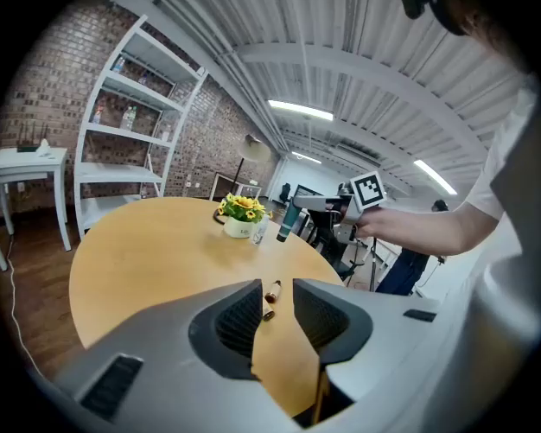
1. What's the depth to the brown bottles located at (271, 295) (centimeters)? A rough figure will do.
Depth: 31 cm.
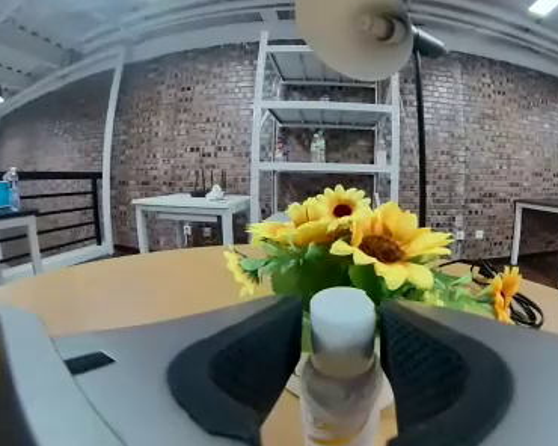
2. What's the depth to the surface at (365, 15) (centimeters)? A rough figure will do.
Depth: 20 cm.
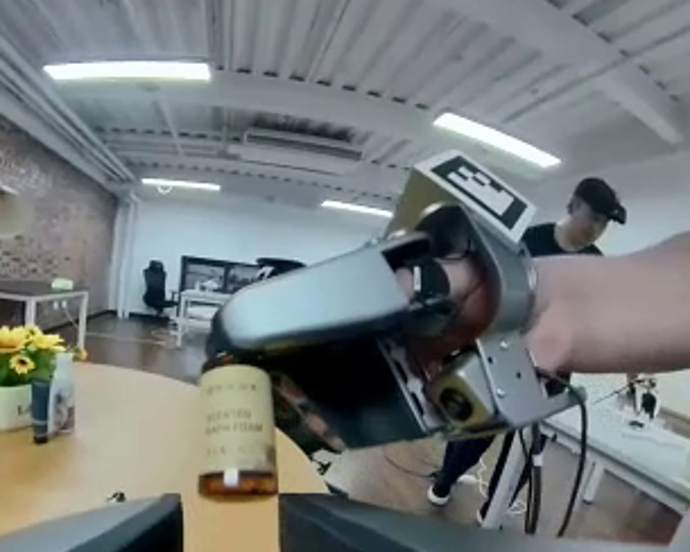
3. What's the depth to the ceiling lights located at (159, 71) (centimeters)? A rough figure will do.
Depth: 190 cm.
